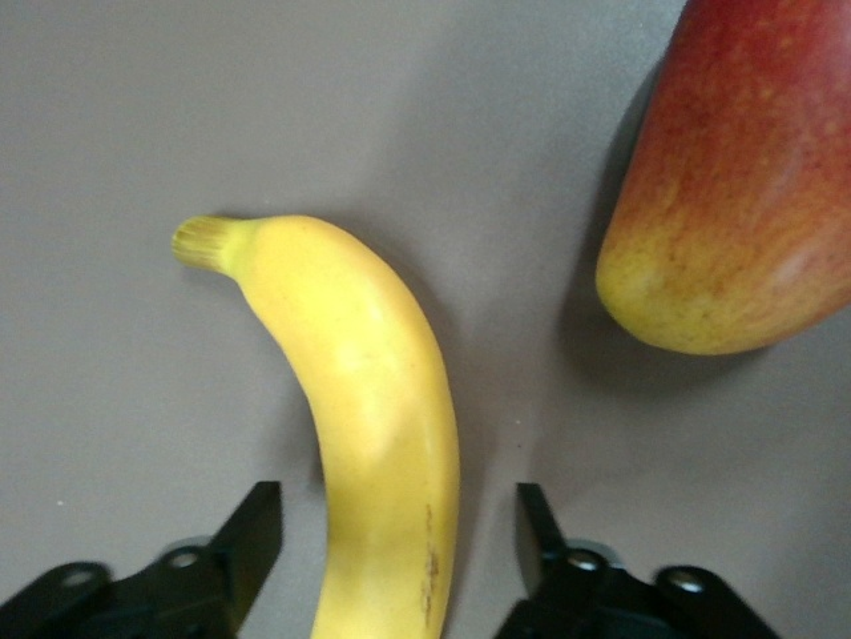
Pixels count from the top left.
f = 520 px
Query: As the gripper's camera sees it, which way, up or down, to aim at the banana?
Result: Up, in the image.
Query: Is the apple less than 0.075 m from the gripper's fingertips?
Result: No.
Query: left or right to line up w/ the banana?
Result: Pretty sure it's left.
